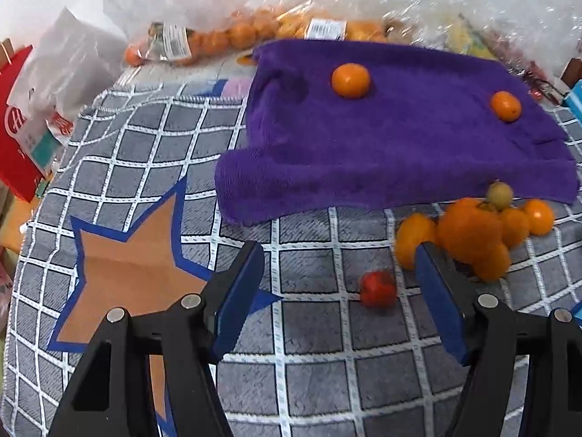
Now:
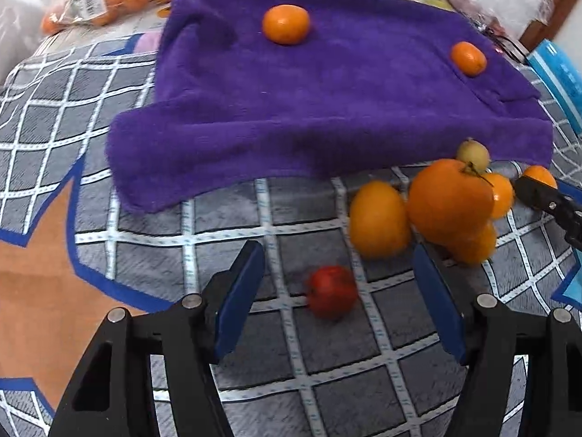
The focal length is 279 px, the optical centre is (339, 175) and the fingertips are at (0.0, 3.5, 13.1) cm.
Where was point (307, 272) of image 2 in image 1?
[361, 276]
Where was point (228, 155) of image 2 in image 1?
[309, 188]
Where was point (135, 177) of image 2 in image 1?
[239, 200]
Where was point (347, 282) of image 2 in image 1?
[389, 286]
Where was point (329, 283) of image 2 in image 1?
[377, 283]
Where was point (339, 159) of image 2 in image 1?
[392, 195]
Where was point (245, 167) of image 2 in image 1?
[320, 198]
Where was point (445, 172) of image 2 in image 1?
[464, 207]
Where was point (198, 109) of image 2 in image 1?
[286, 152]
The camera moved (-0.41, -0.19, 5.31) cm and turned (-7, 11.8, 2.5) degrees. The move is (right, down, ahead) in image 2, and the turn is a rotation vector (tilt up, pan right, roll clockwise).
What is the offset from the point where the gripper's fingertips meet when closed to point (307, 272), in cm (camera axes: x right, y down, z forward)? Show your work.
Match in image 1: (361, 276)
Lens distortion: small
With the camera's turn undone = (361, 276) rotated by (7, -11.8, -2.5) degrees = (307, 239)
Disparity in y = 239 - 272 = -33 px
Pixels from centre = 239 - 175 = 64 px
Depth = (focal length × move down - pixels from centre × move ahead) / disparity = (279 × (-0.19) - 64 × 5.31) / (-33) = (-53.01 - 339.84) / (-33) = -392.85 / (-33) = 11.9 cm
Right of the camera ≈ -1.4 cm
Down from the camera ≈ 4.4 cm
Offset = (right, down, depth) - fingertips = (-1.4, 4.4, 11.9) - (0.0, 3.5, 13.1) = (-1.4, 0.9, -1.2) cm
Would closing now pinch that exact spot? yes
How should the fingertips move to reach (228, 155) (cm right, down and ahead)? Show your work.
Match in image 1: (309, 188)
Lens distortion: too large to triangulate
Depth by eye ≈ 12.9 cm
Right of the camera ≈ -5.4 cm
Down from the camera ≈ -1.0 cm
Offset = (right, down, depth) - fingertips = (-5.4, -1.0, 12.9) - (0.0, 3.5, 13.1) = (-5.4, -4.5, -0.2) cm
Would closing now pinch that exact spot? no
